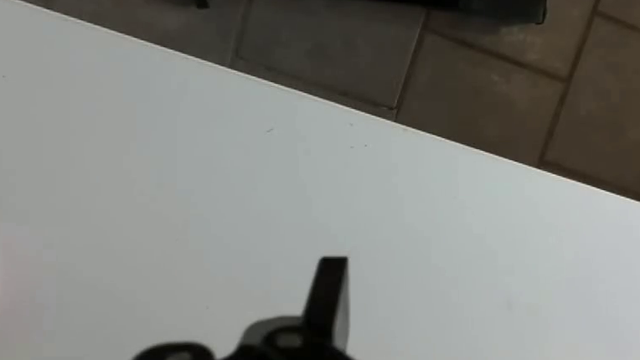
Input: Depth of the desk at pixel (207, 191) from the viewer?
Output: The desk at pixel (207, 191) sits about 425mm away.
